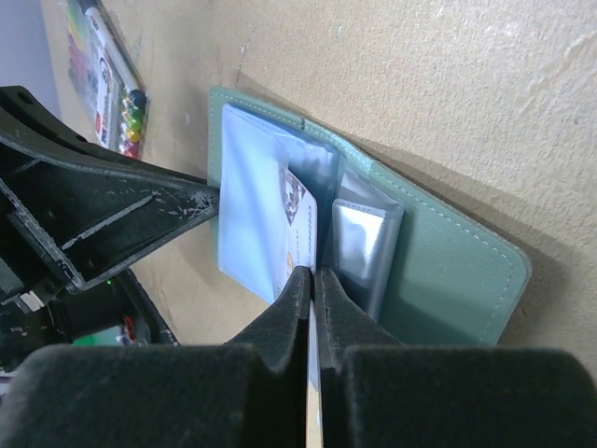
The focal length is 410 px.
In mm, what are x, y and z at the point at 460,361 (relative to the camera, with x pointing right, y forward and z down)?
(13, 32, 11)

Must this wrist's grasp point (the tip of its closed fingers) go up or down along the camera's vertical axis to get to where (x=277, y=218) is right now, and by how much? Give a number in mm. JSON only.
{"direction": "up", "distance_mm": 20}

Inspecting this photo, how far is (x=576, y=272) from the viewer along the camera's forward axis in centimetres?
9.5

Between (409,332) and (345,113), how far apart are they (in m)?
0.080

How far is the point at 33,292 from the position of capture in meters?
0.190

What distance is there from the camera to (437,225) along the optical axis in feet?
0.388

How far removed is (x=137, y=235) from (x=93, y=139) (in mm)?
301

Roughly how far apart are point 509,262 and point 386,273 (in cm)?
3.9

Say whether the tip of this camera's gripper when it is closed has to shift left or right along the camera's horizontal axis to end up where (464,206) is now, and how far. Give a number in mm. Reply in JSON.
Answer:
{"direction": "right", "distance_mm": 43}

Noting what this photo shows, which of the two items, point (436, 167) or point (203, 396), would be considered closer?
point (203, 396)

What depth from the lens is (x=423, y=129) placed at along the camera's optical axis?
0.121 metres

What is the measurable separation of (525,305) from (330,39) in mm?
107

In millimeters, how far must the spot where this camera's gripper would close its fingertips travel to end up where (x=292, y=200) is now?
28

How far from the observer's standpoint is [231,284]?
0.259 metres

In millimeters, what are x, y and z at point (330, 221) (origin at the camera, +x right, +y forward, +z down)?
(11, 141, -1)

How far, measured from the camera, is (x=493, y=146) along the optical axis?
4.14 inches

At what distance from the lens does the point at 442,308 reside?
12.3cm

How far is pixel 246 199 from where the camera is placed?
18.9 centimetres

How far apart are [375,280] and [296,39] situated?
3.79 inches

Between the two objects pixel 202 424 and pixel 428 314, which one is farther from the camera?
pixel 428 314

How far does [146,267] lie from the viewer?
0.415 metres

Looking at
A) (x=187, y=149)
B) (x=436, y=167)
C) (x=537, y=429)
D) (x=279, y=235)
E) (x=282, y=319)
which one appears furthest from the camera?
(x=187, y=149)

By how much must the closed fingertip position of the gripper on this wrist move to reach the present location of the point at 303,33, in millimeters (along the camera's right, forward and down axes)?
(-3, 3, -89)

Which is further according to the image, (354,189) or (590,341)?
(354,189)

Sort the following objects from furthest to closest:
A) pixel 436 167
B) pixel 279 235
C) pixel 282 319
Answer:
1. pixel 279 235
2. pixel 436 167
3. pixel 282 319

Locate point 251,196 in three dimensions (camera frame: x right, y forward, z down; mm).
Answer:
(-21, 186, -12)
